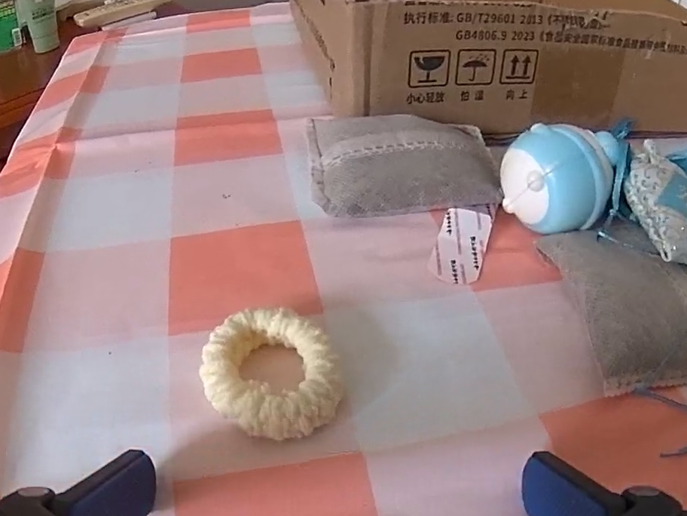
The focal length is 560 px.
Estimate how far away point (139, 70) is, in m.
0.353
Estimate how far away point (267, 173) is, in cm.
25.8
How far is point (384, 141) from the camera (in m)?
0.236
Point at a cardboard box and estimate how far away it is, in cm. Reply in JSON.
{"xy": [498, 39], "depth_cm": 23.6}
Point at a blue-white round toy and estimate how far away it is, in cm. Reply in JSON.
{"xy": [557, 172], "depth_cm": 19.9}
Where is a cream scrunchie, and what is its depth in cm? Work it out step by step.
Position in the image: (268, 414)
Endpoints: (204, 386), (337, 361)
Size in the image = sqrt((337 - 204)^2 + (386 - 361)^2) = 135 px
Physical size ≈ 4.0 cm
Distance = focal length * physical size / size in the image = 560 * 4.0 / 135 = 16.6 cm
